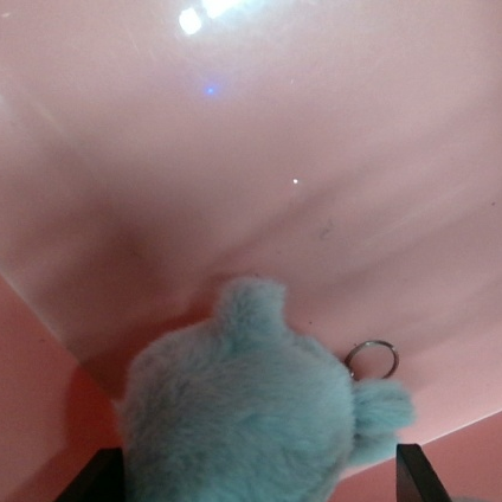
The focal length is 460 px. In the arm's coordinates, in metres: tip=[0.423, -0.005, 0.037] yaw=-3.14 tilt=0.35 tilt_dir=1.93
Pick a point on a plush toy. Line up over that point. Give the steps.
Plush toy: pixel (245, 420)
Where the gripper would land: (261, 452)
Gap right in the picture ≈ -0.005 m
Gap up in the picture ≈ 0.029 m
Picture right, in the arm's axes = (cos(yaw), sin(yaw)) = (cos(-3.14), sin(-3.14)) = (-1.000, -0.002)
Picture up, in the arm's axes = (-sin(yaw), cos(yaw)) = (0.002, -1.000)
Move = gap right × picture right + gap up × picture up = -0.005 × (-1.000, -0.002) + 0.029 × (0.002, -1.000) = (0.005, -0.029) m
Target = tip + move = (0.423, -0.005) + (0.005, -0.029) = (0.428, -0.034) m
Length of the move = √(0.005² + (-0.029)²) = 0.029 m
Lined up before moving (within 0.02 m)? 0.029 ≥ 0.02, so no
